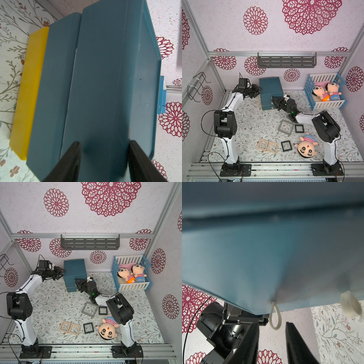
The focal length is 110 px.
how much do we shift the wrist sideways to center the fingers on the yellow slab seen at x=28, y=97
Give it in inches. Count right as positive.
-4.9

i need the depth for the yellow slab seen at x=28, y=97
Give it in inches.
6.6

